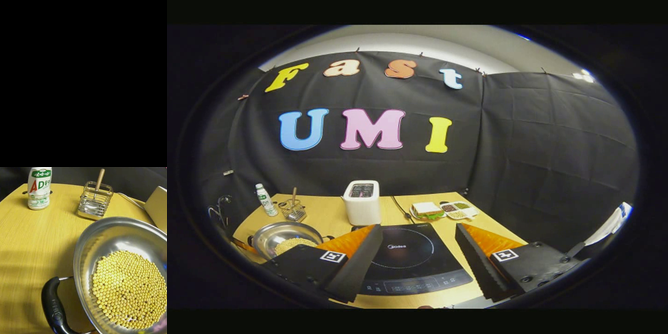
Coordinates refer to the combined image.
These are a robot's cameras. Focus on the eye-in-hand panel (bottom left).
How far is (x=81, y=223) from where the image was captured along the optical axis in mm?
347

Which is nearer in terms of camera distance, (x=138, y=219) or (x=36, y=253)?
(x=36, y=253)

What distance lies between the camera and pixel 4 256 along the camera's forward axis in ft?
0.726

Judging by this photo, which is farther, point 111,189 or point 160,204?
point 160,204

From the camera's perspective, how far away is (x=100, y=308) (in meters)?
0.188

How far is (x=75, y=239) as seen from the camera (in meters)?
0.297

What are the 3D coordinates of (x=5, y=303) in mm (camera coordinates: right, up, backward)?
(-128, -88, -162)

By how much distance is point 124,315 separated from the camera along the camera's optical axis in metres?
0.185

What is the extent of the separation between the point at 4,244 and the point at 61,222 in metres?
0.157

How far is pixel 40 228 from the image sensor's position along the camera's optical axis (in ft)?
0.973

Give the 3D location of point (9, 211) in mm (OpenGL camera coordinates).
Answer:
(-215, 145, -323)

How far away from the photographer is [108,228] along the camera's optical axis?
0.811ft

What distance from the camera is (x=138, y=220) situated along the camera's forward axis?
265 mm

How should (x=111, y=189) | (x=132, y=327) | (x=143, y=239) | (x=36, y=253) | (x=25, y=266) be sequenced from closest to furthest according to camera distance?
(x=132, y=327)
(x=25, y=266)
(x=36, y=253)
(x=143, y=239)
(x=111, y=189)

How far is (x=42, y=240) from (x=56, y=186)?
0.398 meters

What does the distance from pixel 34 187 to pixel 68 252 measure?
0.725 feet

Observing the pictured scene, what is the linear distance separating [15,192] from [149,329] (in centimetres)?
64.8
